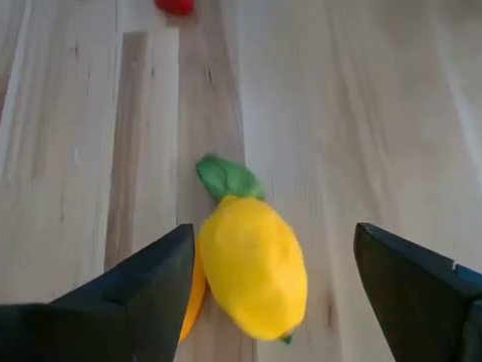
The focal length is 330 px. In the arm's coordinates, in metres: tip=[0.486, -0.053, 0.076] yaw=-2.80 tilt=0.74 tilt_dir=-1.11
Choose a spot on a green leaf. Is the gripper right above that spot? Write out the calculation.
Green leaf: pixel (228, 180)
Going straight down, the gripper lands at: (281, 254)
Error right in the image ≈ -0.028 m
Error up in the image ≈ 0.044 m
Image right, in the arm's axes = (cos(yaw), sin(yaw)) = (cos(-2.80), sin(-2.80)) = (-0.942, -0.335)
Image up, in the arm's axes = (-sin(yaw), cos(yaw)) = (0.335, -0.942)
Move = error right × image right + error up × image up = -0.028 × (-0.942, -0.335) + 0.044 × (0.335, -0.942) = (0.041, -0.032) m
New position = tip + move = (0.486, -0.053) + (0.041, -0.032) = (0.527, -0.085) m
Length of the move = √(0.041² + (-0.032)²) = 0.052 m
Lined up (within 0.02 m)? 0.052 ≥ 0.02, so no
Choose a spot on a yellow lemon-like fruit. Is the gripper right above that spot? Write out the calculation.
Yellow lemon-like fruit: pixel (252, 263)
Going straight down, the gripper lands at: (281, 254)
Error right in the image ≈ -0.012 m
Error up in the image ≈ -0.004 m
Image right, in the arm's axes = (cos(yaw), sin(yaw)) = (cos(-2.80), sin(-2.80)) = (-0.942, -0.335)
Image up, in the arm's axes = (-sin(yaw), cos(yaw)) = (0.335, -0.942)
Move = error right × image right + error up × image up = -0.012 × (-0.942, -0.335) + (-0.004) × (0.335, -0.942) = (0.010, 0.008) m
New position = tip + move = (0.486, -0.053) + (0.010, 0.008) = (0.496, -0.045) m
Length of the move = √(0.010² + 0.008²) = 0.013 m
Lined up (within 0.02 m)? 0.013 < 0.02, so yes
